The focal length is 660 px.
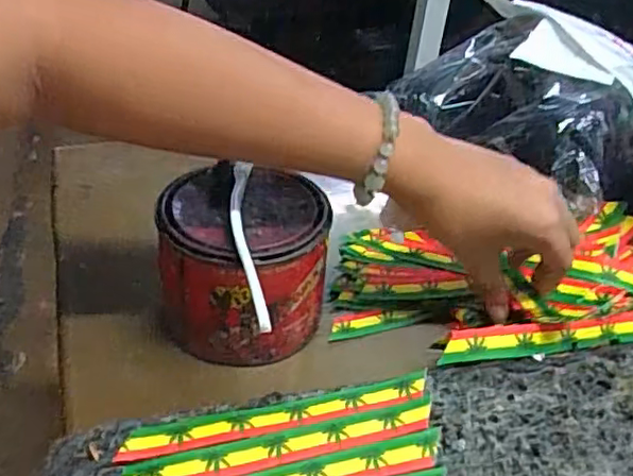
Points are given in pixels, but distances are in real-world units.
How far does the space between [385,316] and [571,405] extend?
0.13 meters

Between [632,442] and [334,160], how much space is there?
23.4 centimetres

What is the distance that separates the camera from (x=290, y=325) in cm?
40.4

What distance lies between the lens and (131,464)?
0.34 m

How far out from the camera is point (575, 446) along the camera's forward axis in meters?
0.37

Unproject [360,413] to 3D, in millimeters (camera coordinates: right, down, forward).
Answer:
(25, 99, 371)

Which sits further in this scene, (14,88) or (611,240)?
(611,240)

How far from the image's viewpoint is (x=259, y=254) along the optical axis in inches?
14.38

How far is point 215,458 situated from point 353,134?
0.18 meters

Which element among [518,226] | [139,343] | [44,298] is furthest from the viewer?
[44,298]

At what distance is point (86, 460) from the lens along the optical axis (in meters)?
0.34

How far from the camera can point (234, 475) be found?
0.33 meters

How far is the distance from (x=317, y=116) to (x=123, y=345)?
20.0 centimetres

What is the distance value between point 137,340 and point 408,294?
0.619 ft

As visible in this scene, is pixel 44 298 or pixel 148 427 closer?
pixel 148 427

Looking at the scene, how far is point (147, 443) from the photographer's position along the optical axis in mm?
344

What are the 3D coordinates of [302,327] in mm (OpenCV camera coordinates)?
(-9, 56, 412)

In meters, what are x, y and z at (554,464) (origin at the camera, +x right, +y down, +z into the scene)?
(0.130, 0.124, 0.359)

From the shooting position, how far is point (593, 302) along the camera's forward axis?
44.1cm

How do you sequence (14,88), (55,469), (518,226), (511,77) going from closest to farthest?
1. (14,88)
2. (55,469)
3. (518,226)
4. (511,77)

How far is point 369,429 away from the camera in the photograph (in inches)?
14.26

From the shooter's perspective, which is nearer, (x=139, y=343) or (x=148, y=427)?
(x=148, y=427)

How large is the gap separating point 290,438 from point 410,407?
72 millimetres
